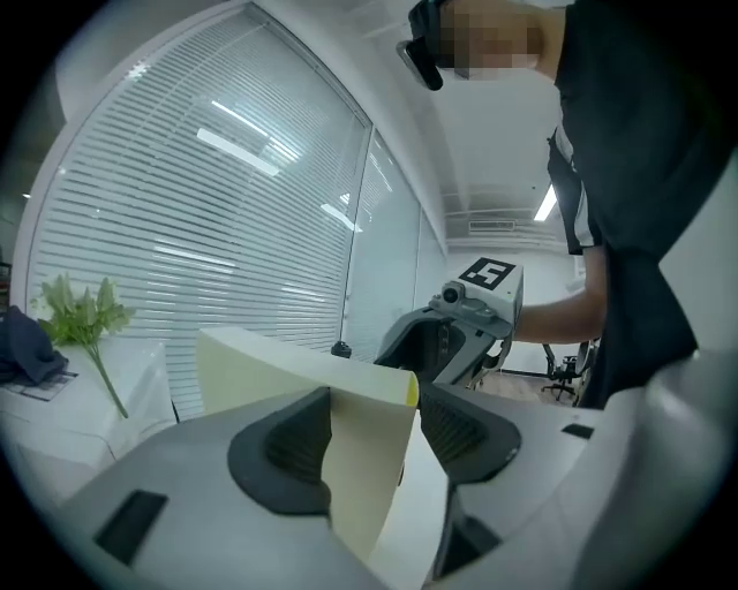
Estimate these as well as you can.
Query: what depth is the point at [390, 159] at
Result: About 44.2 inches.
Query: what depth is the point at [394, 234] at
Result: About 49.1 inches.
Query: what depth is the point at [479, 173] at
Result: About 71.8 inches.
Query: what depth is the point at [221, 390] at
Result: About 4.4 inches.
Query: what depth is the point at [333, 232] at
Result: About 29.7 inches.
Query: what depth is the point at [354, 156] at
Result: About 31.7 inches.
